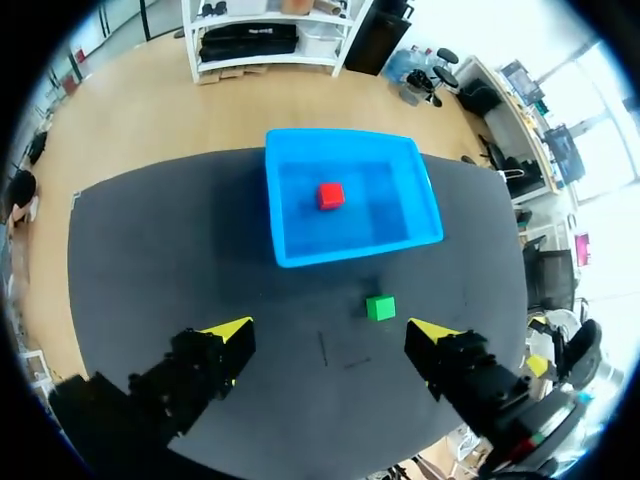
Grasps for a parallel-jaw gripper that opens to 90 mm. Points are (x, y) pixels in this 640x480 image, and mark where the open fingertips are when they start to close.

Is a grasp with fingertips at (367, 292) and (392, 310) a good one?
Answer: Yes

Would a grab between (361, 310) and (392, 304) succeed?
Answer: Yes

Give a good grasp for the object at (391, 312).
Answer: [[356, 313], [396, 299]]

